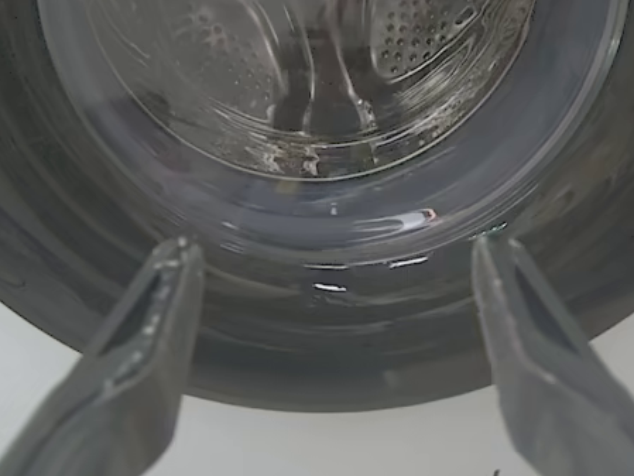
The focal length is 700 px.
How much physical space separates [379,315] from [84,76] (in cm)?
23.0

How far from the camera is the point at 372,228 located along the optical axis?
45.3cm

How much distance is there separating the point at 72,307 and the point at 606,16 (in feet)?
1.16

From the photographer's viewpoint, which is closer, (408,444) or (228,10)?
(228,10)

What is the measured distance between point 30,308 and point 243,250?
0.433 feet

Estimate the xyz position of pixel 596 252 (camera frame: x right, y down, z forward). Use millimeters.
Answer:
(171, 8, 414)

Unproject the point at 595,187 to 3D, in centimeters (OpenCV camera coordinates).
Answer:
(16.6, -3.0, 40.3)

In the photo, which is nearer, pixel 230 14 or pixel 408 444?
pixel 230 14

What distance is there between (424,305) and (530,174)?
10.7 centimetres

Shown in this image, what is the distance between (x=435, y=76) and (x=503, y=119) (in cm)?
5.1

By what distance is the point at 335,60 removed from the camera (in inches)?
17.04

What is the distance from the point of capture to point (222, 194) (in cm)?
45.1

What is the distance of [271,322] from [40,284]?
0.14 meters

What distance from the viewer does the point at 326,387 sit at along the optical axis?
18.35 inches

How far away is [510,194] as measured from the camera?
0.43 metres

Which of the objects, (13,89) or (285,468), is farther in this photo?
(285,468)

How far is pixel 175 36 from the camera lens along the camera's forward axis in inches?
16.48

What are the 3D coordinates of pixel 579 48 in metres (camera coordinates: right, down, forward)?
(0.151, -0.109, 0.386)

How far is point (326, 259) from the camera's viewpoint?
0.45m

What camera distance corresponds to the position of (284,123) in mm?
453

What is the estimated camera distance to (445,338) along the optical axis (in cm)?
45.0
